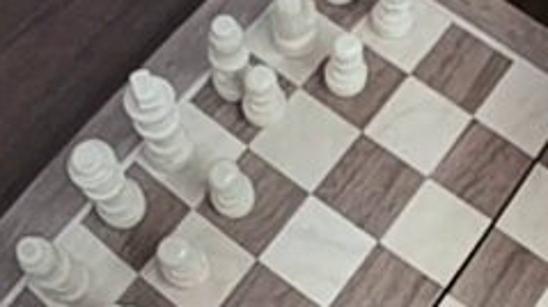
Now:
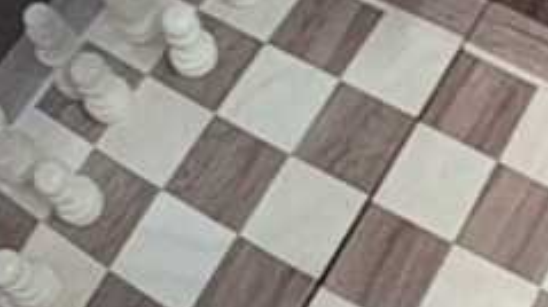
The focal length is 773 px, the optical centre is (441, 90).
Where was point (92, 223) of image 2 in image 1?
[244, 216]
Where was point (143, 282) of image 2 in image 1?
[289, 274]
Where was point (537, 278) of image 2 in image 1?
out of view
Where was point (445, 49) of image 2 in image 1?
out of view
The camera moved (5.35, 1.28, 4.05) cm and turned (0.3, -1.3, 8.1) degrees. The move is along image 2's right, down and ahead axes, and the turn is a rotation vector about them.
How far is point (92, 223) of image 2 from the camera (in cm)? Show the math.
Match in image 1: (244, 216)
Lens distortion: too large to triangulate
Depth ~ 22.5 cm
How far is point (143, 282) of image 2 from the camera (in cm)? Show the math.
Match in image 1: (289, 274)
Lens distortion: too large to triangulate
Depth ~ 21.8 cm
